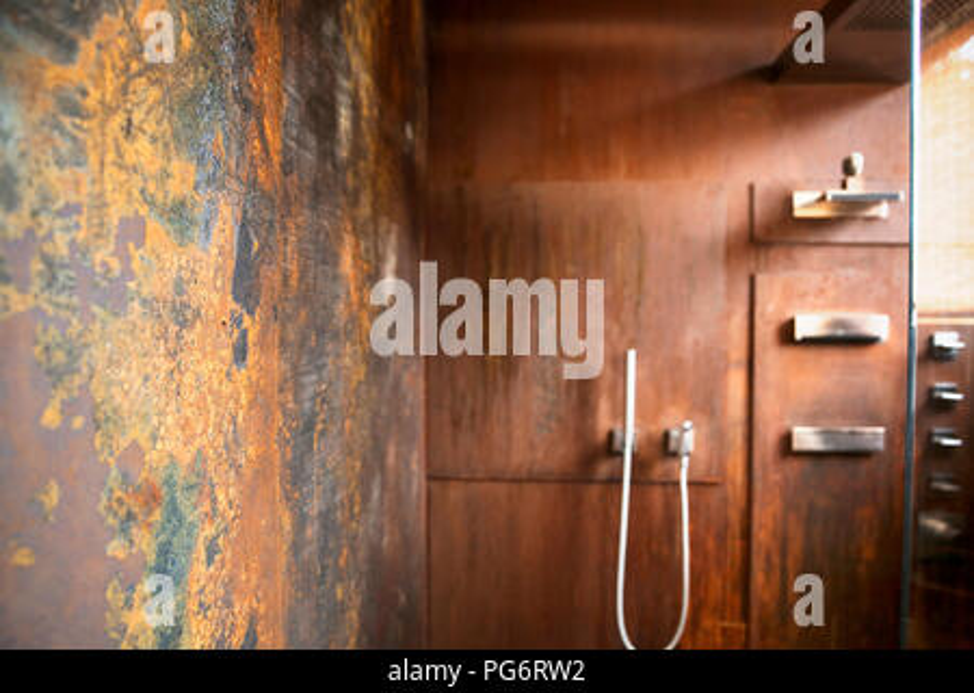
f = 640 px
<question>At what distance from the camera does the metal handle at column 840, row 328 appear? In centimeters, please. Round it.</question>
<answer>~123 centimeters</answer>
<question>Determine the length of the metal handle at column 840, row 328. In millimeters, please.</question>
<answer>~180 millimeters</answer>
